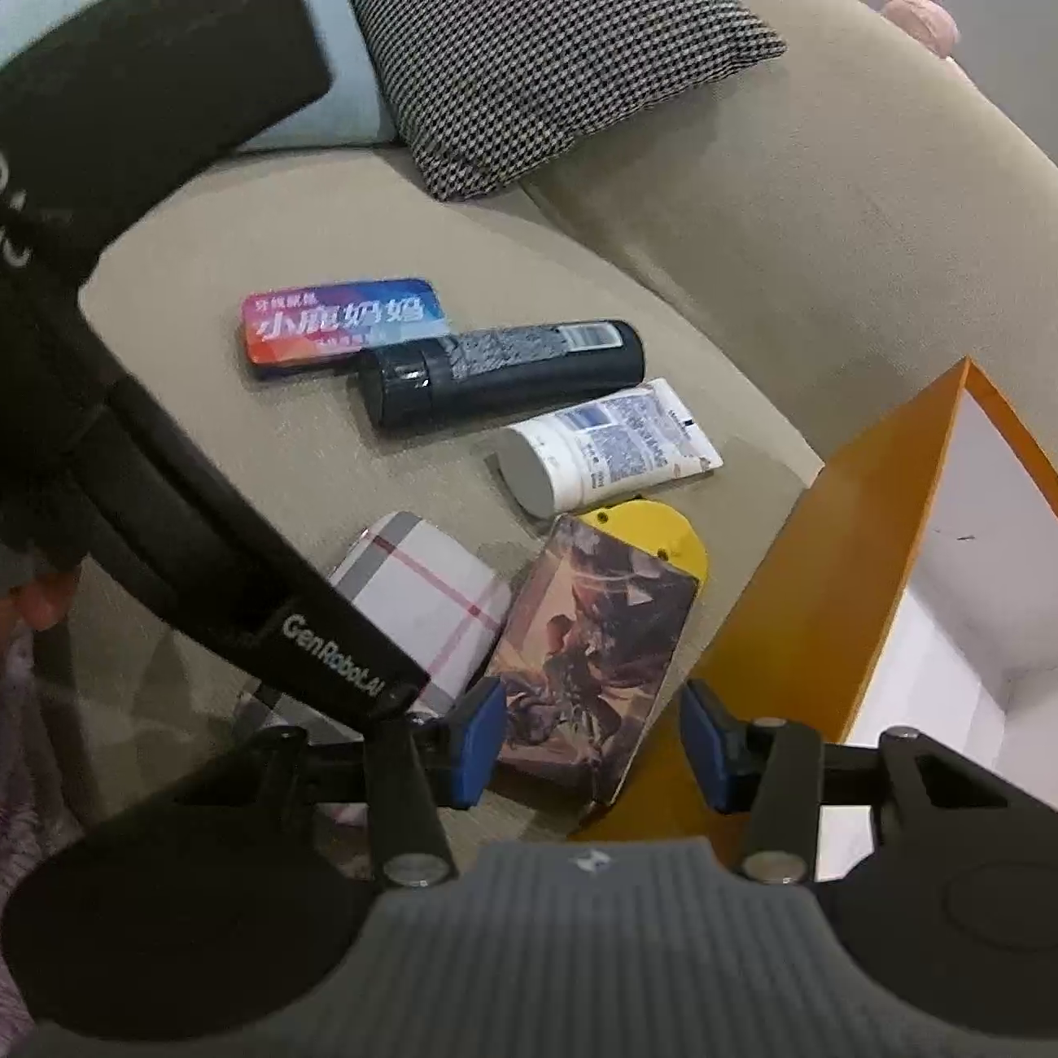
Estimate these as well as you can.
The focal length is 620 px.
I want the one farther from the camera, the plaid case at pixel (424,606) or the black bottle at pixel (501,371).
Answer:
the black bottle
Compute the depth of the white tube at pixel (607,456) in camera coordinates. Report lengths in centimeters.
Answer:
26.4 centimeters
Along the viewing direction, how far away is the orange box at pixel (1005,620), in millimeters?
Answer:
328 millimeters
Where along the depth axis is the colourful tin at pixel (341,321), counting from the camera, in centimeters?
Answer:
24.8 centimeters
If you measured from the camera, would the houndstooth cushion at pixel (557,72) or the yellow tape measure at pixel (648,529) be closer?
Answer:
the yellow tape measure
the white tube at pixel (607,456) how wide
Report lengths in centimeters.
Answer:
4.7 centimeters
